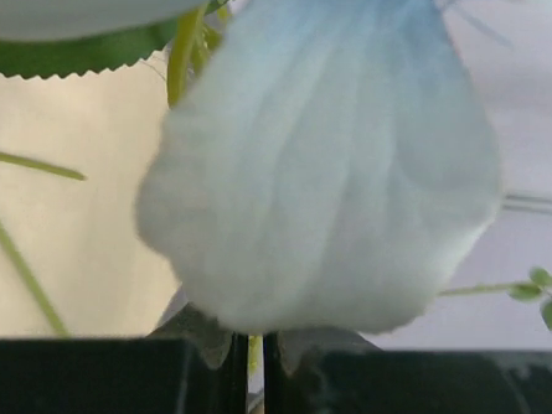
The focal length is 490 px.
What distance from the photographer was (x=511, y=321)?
32.31 inches

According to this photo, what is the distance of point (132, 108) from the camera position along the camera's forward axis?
1.243 feet

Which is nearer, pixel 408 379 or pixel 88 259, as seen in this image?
pixel 408 379

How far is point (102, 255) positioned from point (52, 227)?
6.2 cm

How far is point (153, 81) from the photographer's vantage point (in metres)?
0.405

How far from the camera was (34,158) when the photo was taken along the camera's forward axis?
0.287 metres

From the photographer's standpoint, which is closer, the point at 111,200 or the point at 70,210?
the point at 70,210

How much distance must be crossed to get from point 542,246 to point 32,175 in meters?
0.844

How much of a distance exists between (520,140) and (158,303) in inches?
22.91

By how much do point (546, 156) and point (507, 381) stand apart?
83.7 cm

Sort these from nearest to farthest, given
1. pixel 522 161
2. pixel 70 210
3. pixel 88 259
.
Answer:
pixel 70 210 → pixel 88 259 → pixel 522 161

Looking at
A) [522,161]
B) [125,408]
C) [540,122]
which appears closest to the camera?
[125,408]

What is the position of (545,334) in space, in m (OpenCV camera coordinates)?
(0.441, 0.208, 0.806)

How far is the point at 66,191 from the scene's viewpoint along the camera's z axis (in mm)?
319

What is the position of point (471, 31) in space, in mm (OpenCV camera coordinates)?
(224, -201, 553)

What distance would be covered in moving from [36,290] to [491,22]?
0.523m

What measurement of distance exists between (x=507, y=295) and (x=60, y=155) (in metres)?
0.775

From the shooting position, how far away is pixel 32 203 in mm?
290

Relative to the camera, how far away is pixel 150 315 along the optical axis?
455 mm

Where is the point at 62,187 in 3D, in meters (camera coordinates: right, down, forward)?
(-0.140, -0.013, 0.315)

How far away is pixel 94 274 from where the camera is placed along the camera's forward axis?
1.182 feet

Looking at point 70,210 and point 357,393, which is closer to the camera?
point 357,393

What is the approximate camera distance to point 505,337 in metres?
0.813
